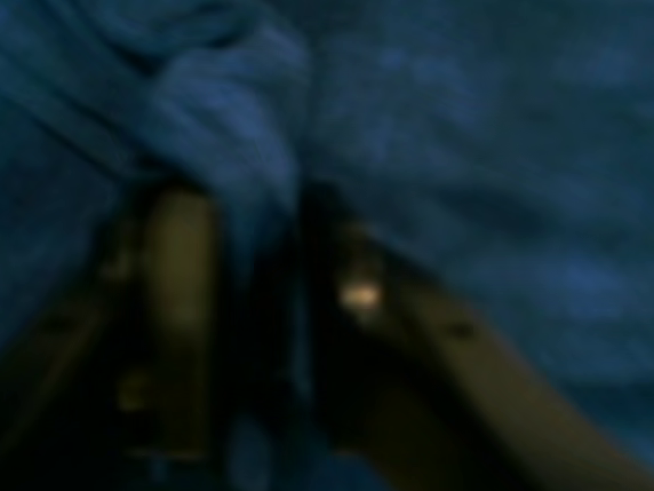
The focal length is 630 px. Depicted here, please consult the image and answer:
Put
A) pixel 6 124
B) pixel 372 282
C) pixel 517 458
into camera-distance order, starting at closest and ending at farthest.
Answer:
pixel 517 458
pixel 372 282
pixel 6 124

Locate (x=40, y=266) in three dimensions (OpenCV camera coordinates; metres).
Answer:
(-0.057, 0.004, 0.120)

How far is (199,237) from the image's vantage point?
3.62 inches

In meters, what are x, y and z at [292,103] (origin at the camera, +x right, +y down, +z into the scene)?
(-0.007, -0.026, 0.116)

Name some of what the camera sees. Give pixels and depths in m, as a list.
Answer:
- t-shirt (609, 156): 0.122 m

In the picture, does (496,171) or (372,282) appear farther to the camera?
(496,171)

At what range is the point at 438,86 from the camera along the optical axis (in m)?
0.120

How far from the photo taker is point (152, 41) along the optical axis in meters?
0.113

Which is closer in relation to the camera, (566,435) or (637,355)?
(566,435)

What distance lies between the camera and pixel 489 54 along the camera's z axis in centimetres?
11.9

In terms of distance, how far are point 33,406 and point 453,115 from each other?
0.292 ft

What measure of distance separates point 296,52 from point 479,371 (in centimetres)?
7.0

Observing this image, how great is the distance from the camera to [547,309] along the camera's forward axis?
122 millimetres

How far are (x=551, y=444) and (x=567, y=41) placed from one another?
0.261 ft

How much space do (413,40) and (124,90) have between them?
0.177 feet

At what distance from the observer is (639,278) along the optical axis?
0.402 ft

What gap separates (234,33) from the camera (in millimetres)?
114

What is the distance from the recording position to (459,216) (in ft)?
0.399
